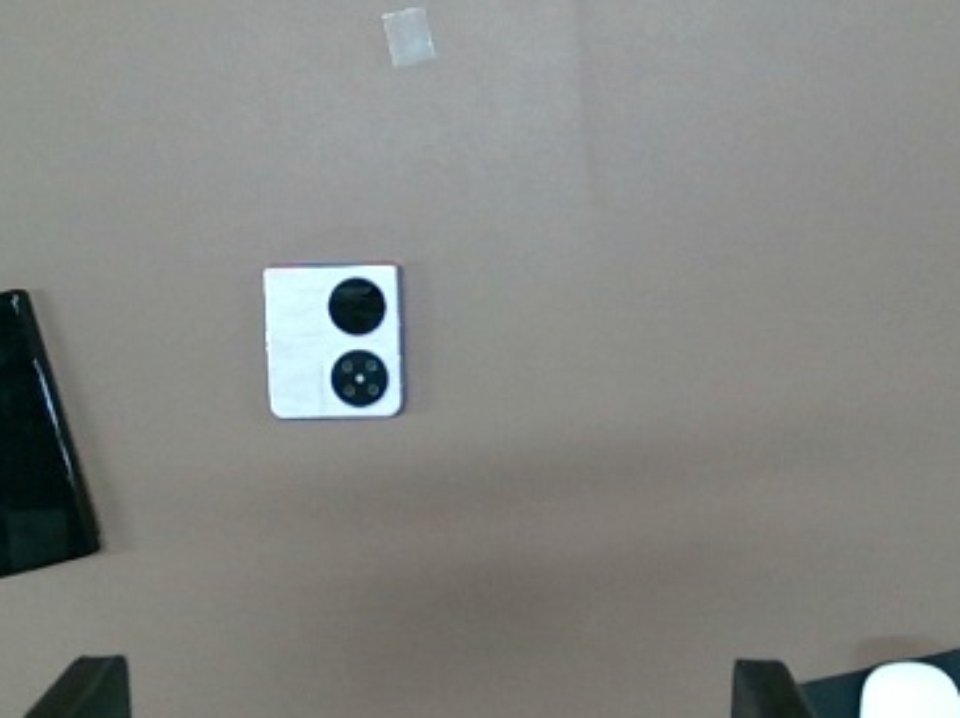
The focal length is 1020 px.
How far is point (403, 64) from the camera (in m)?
0.56
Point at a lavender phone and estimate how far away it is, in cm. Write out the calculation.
Pixel: (335, 340)
Endpoints: (331, 267), (338, 416)
Size in pixels = sqrt((338 - 331)**2 + (416 - 267)**2) = 149 px
Actual size ~ 8.4 cm
Distance from the camera = focal length * actual size / size in pixels = 1020 * 8.4 / 149 = 57.5 cm
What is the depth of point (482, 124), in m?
0.56
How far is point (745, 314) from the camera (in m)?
0.57
